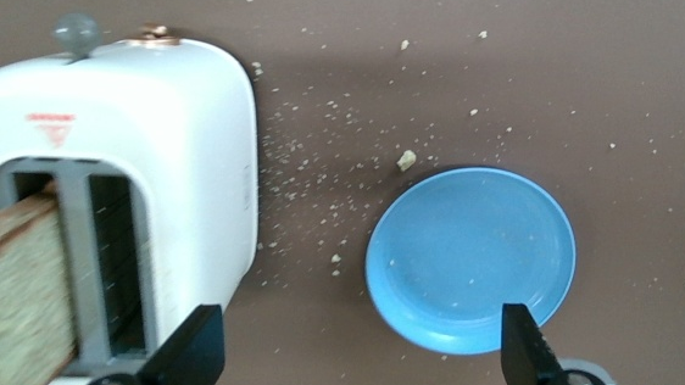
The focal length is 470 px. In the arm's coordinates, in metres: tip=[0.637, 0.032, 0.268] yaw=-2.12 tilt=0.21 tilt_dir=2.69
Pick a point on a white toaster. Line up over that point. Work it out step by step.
White toaster: pixel (134, 191)
Going straight down, the gripper lands at: (375, 116)
Gap right in the image ~ -0.136 m
Gap up in the image ~ 0.001 m
Image right, in the arm's axes = (cos(yaw), sin(yaw)) = (cos(-2.12), sin(-2.12)) = (-0.522, -0.853)
Image up, in the arm's axes = (-sin(yaw), cos(yaw)) = (0.853, -0.522)
Move = gap right * image right + gap up * image up = -0.136 * (-0.522, -0.853) + 0.001 * (0.853, -0.522) = (0.072, 0.115) m
Target = tip + move = (0.637, 0.032) + (0.072, 0.115) = (0.709, 0.147) m
Distance to move = sqrt(0.072**2 + 0.115**2) = 0.136 m
Already lined up (within 0.02 m)? 0.136 >= 0.02, so no
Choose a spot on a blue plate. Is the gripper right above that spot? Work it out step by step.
Blue plate: pixel (469, 257)
Going straight down, the gripper lands at: (375, 116)
Gap right in the image ~ 0.088 m
Gap up in the image ~ -0.143 m
Image right, in the arm's axes = (cos(yaw), sin(yaw)) = (cos(-2.12), sin(-2.12)) = (-0.522, -0.853)
Image up, in the arm's axes = (-sin(yaw), cos(yaw)) = (0.853, -0.522)
Move = gap right * image right + gap up * image up = 0.088 * (-0.522, -0.853) + (-0.143) * (0.853, -0.522) = (-0.168, 0.000) m
Target = tip + move = (0.637, 0.032) + (-0.168, 0.000) = (0.469, 0.032) m
Distance to move = sqrt((-0.168)**2 + 0.000**2) = 0.168 m
Lined up (within 0.02 m)? 0.168 >= 0.02, so no
